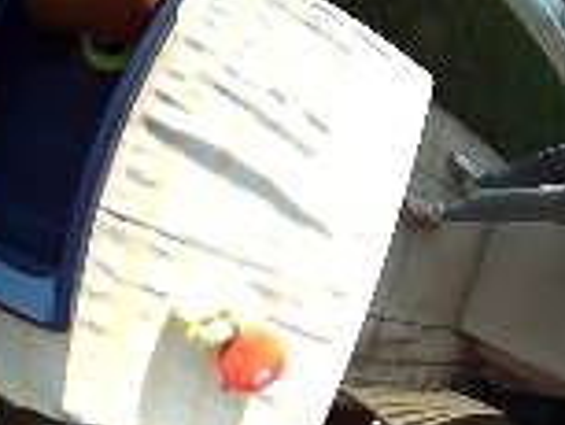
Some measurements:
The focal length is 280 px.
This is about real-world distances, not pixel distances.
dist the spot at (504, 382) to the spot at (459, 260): 1.01 meters
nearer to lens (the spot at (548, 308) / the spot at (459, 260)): The spot at (548, 308)
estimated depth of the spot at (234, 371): 0.31 meters
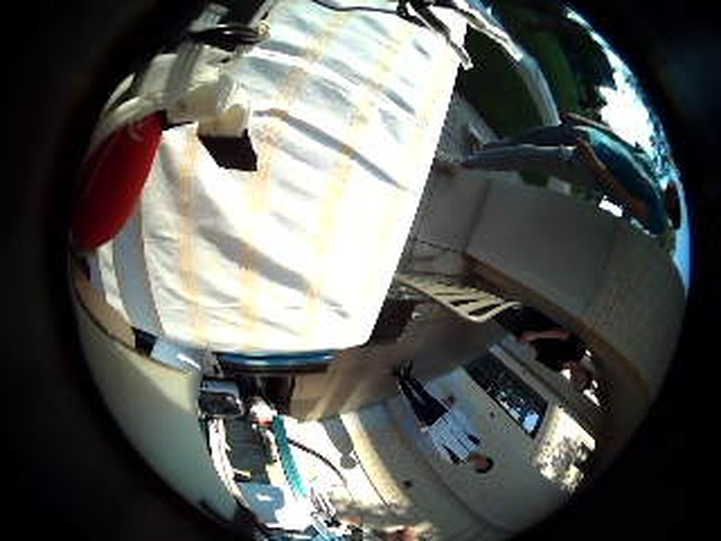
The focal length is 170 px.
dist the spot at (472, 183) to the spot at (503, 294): 1.11 meters
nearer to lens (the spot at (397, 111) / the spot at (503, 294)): The spot at (397, 111)
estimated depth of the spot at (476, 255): 1.39 meters
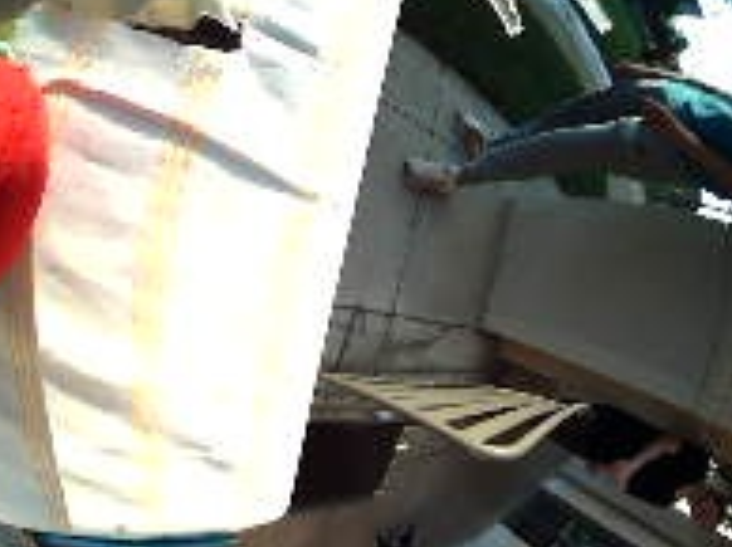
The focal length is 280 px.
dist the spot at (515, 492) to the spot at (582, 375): 3.16 meters
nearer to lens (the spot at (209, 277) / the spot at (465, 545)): The spot at (209, 277)
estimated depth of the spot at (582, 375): 1.08 meters
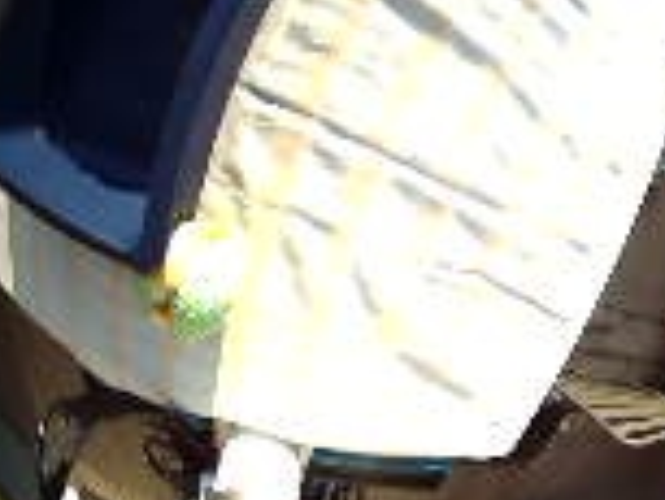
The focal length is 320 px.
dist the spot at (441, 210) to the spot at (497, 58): 0.14 meters
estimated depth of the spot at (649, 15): 0.17 meters
